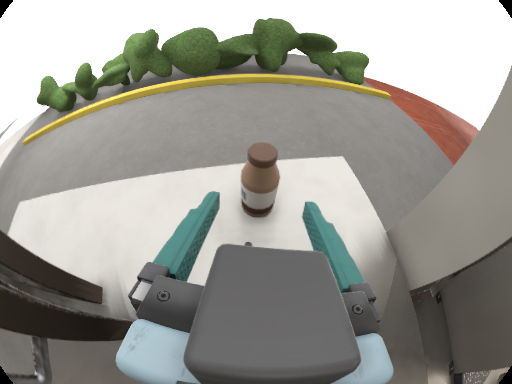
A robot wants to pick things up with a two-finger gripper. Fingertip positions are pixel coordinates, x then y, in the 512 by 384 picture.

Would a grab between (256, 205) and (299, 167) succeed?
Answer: No

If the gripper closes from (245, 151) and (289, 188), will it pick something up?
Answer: Yes

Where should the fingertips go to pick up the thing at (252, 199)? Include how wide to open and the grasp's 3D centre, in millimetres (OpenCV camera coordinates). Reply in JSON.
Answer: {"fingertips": [[233, 185], [289, 164]], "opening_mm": 82, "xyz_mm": [9, -22, 230]}

